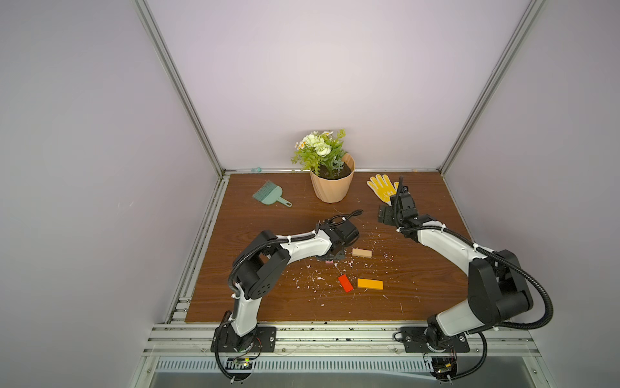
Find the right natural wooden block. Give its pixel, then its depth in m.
(364, 253), 0.932 m
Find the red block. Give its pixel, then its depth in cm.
(345, 282), 86.1 cm
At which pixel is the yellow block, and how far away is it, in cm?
(368, 283), 85.7 cm
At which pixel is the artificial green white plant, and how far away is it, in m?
(325, 156), 0.876 m
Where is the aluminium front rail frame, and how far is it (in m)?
(294, 340), 0.766 m
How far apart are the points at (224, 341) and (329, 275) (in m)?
0.401
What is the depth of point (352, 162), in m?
1.033
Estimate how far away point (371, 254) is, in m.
0.922
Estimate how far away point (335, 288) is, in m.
0.855
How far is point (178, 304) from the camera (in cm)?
84.9
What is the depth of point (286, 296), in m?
0.844
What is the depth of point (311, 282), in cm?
86.8
